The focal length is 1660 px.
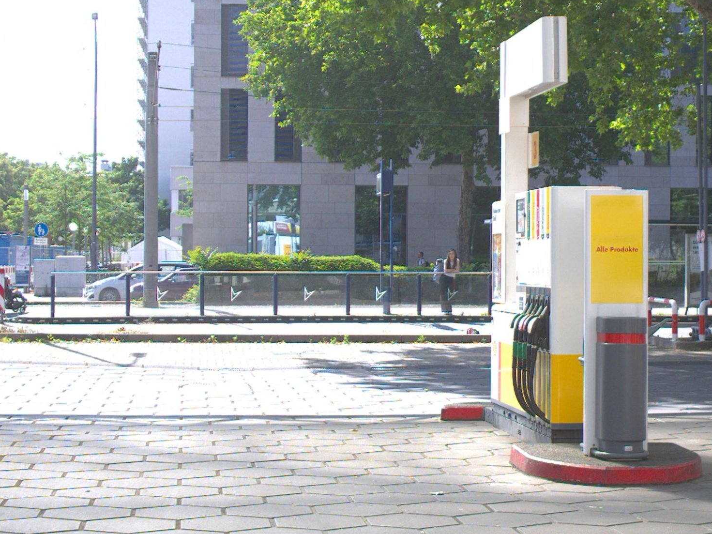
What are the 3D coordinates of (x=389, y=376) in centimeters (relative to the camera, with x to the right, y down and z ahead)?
(43, 140, 2127)

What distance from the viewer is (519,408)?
13602 mm

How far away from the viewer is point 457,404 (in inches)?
659

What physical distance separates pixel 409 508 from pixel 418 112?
54.2m

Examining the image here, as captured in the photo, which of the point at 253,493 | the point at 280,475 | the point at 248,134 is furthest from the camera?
the point at 248,134

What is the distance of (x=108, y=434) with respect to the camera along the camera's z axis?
13403mm

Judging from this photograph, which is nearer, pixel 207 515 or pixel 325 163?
pixel 207 515

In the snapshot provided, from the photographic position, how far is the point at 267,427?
1394cm

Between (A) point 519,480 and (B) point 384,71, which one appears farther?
(B) point 384,71

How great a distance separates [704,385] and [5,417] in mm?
8454

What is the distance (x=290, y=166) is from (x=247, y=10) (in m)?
7.50

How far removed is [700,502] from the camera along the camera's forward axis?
32.7ft

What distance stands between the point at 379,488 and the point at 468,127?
169 ft

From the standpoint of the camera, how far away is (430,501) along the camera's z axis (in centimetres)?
983

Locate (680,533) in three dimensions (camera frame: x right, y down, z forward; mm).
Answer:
(1685, 1374, 8598)

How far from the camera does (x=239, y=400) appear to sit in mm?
16884

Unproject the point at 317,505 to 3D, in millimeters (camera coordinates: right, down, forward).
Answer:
(-222, 1365, 9582)

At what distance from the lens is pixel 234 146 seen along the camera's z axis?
77135mm

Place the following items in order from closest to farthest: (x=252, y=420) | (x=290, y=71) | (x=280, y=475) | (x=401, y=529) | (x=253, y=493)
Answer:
(x=401, y=529)
(x=253, y=493)
(x=280, y=475)
(x=252, y=420)
(x=290, y=71)

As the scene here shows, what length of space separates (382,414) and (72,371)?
658cm

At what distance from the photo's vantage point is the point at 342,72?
67416 mm

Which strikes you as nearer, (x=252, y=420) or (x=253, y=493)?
(x=253, y=493)

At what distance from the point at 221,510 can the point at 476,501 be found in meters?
1.50
